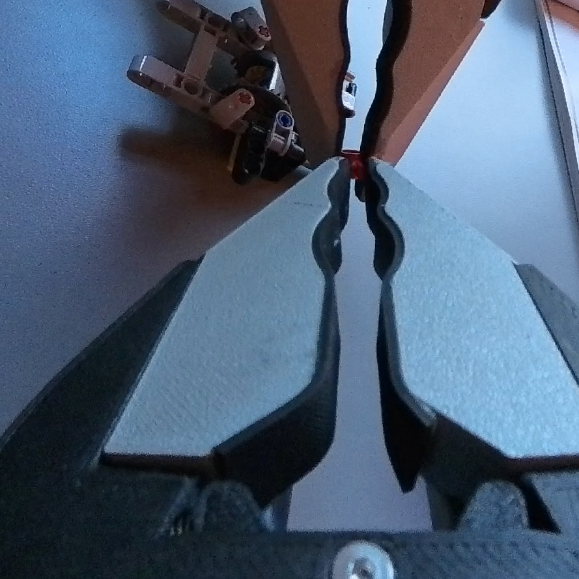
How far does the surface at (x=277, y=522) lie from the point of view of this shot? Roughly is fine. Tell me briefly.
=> 17 centimeters or so.
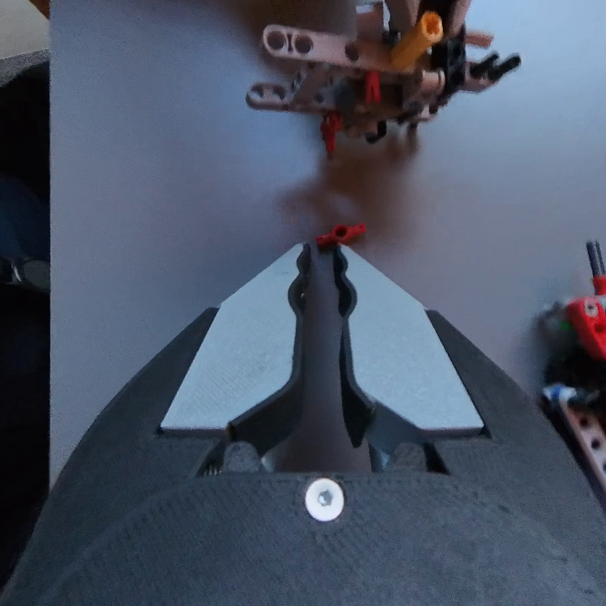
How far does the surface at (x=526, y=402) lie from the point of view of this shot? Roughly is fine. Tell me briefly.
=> 7 centimeters or so.
